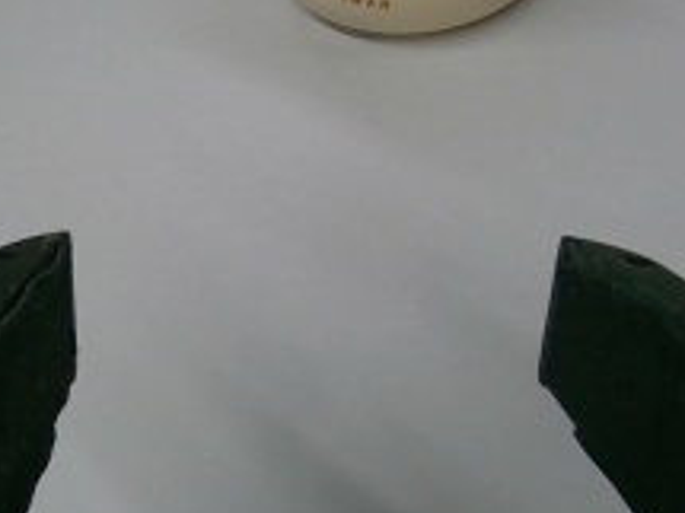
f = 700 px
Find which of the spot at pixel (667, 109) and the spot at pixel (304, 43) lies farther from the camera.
the spot at pixel (304, 43)

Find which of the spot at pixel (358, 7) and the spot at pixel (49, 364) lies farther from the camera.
the spot at pixel (358, 7)

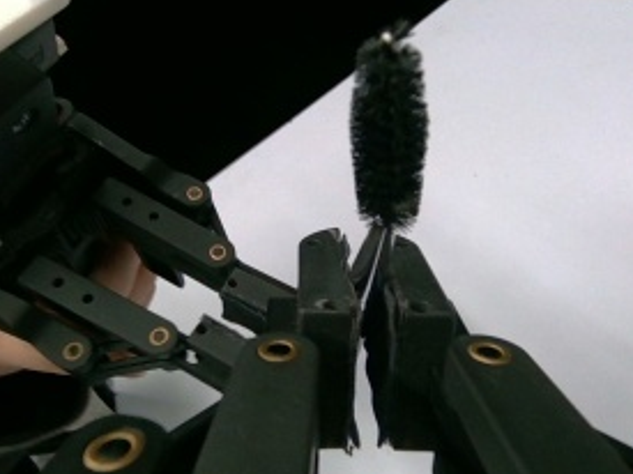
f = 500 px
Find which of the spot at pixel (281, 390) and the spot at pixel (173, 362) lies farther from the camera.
the spot at pixel (173, 362)

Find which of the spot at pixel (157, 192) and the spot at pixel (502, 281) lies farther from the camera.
the spot at pixel (502, 281)

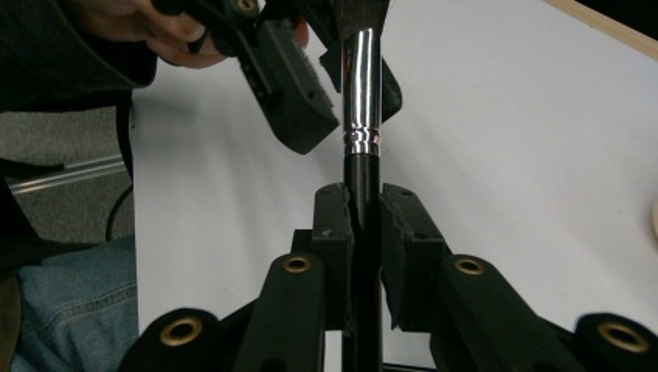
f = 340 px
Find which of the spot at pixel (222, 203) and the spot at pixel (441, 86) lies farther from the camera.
the spot at pixel (441, 86)

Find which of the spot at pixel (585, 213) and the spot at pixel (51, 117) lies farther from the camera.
the spot at pixel (51, 117)

